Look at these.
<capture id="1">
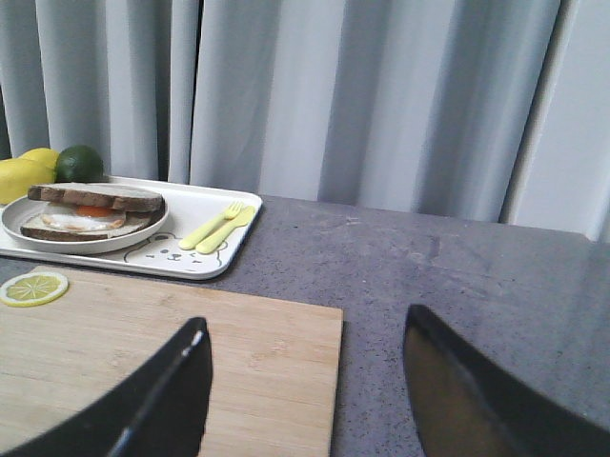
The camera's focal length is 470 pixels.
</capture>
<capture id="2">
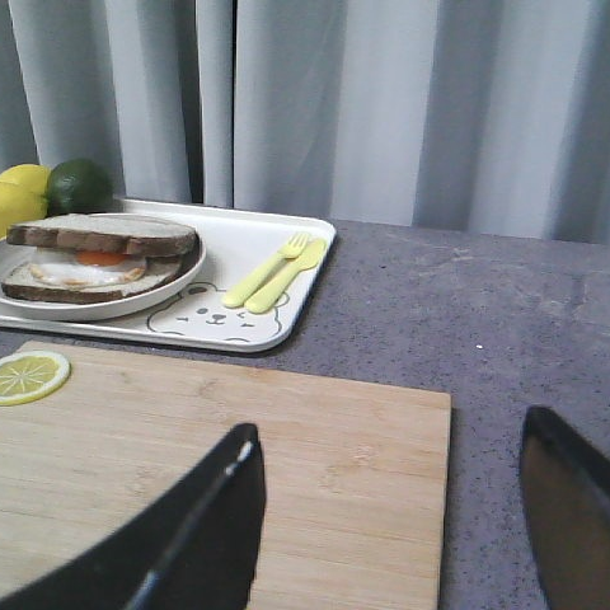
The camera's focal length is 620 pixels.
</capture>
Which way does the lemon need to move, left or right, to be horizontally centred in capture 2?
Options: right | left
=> right
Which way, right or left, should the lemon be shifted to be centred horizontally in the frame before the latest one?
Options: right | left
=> right
